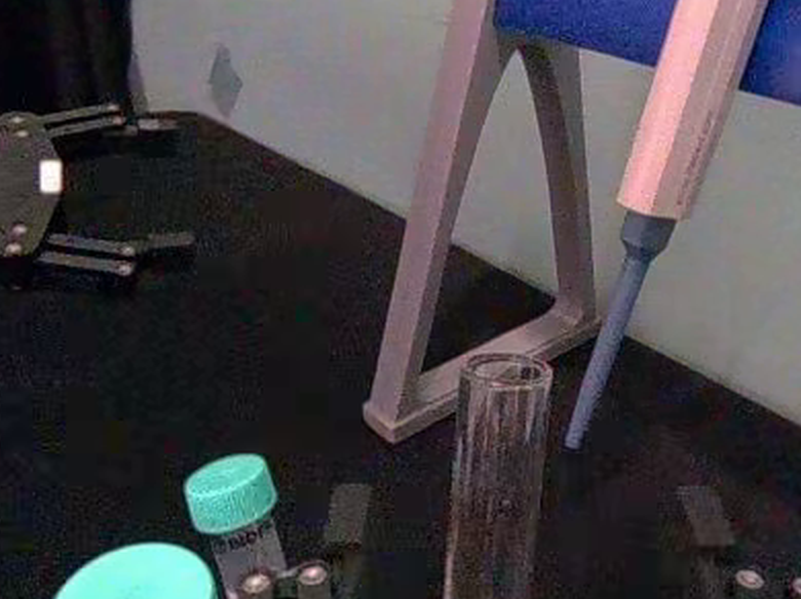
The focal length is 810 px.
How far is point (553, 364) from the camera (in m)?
0.47
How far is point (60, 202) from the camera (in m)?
0.34
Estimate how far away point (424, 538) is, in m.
0.35
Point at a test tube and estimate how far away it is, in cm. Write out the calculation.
Position in the image: (498, 505)
Opposite edges: (451, 517), (537, 524)
Span in pixels = sqrt((537 - 451)^2 + (524 - 517)^2) = 86 px
Real span: about 1.7 cm
Depth = focal length * real span / span in pixels = 810 * 1.7 / 86 = 16.0 cm
